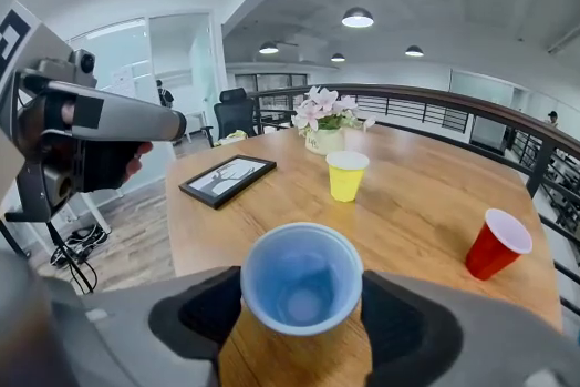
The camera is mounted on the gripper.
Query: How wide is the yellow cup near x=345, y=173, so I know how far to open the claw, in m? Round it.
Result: The yellow cup near x=345, y=173 is approximately 0.06 m in width.
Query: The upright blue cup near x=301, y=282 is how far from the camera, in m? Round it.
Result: Seen from the camera, the upright blue cup near x=301, y=282 lies at a depth of 0.11 m.
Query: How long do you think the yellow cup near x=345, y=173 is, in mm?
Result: The maximum extent of the yellow cup near x=345, y=173 is roughly 93 mm.
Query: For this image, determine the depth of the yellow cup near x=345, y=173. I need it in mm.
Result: From the lens, the yellow cup near x=345, y=173 is about 269 mm away.
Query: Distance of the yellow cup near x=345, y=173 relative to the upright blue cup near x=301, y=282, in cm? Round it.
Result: Straight-line distance, the upright blue cup near x=301, y=282 to the yellow cup near x=345, y=173: 20 cm.
